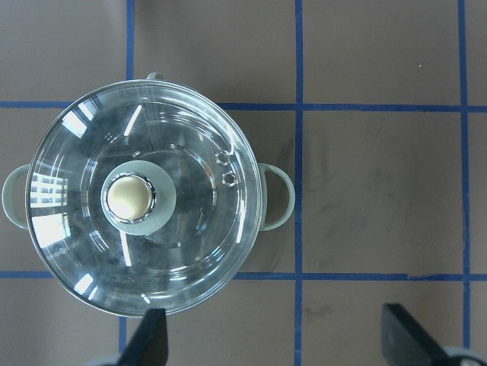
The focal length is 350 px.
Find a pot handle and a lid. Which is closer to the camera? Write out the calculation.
Pot handle: pixel (264, 168), depth ≈ 40.2 cm
Lid: pixel (144, 192), depth ≈ 30.6 cm
Comparison: 30.6 < 40.2
Answer: lid
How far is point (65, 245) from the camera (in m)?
0.38
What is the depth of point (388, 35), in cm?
50.7
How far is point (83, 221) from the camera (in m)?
0.40
